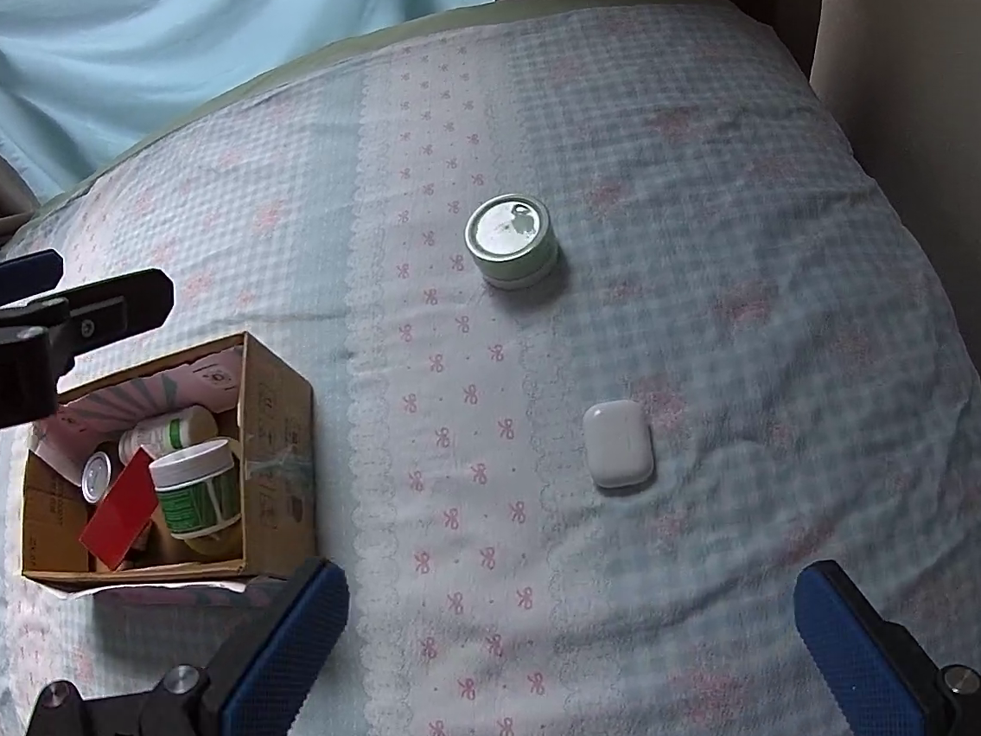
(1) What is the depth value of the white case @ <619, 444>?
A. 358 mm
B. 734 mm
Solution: A. 358 mm
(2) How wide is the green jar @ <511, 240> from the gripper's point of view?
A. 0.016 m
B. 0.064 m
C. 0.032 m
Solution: B. 0.064 m
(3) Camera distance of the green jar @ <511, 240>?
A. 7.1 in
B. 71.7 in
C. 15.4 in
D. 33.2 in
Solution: C. 15.4 in
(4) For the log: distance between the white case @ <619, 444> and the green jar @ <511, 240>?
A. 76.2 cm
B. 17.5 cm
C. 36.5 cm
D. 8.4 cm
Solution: B. 17.5 cm
